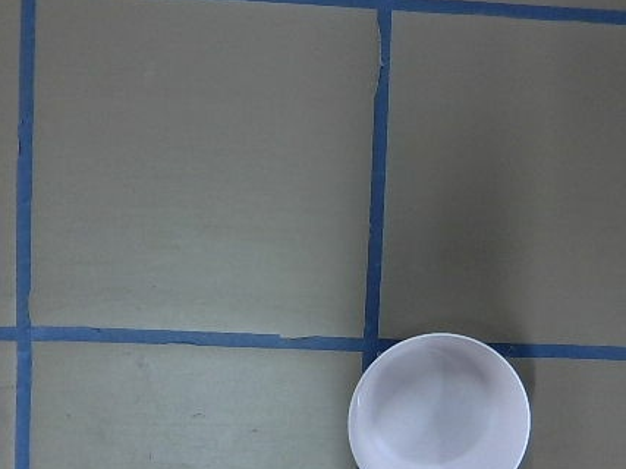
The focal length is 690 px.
Based on this photo, what's the distance between point column 535, row 345 and point column 622, row 163 in inches? Tell me briefly.
Answer:
Roughly 5.6 inches.
Can you tell how far point column 535, row 345 is from the camera in inches? Tell me briefly.
Answer:
Somewhere near 18.9 inches.
Could you check if point column 417, row 41 is closer to the camera than 30 inches? Return a boolean.
Answer:
True
distance camera point column 392, row 93
Measure in inches. Tell me briefly.
Answer:
Its depth is about 18.6 inches.
Can you tell if point column 386, row 334 is more than 8.6 inches away from the camera? Return a boolean.
Answer:
True
Please compute the straight-line distance between point column 417, row 41 and point column 392, row 93. Measure in inches. Tell me briefly.
Answer:
The distance is about 1.5 inches.
From where this photo was taken, how far away is point column 622, row 163 in inches? Tell me briefly.
Answer:
Roughly 18.4 inches from the viewpoint.
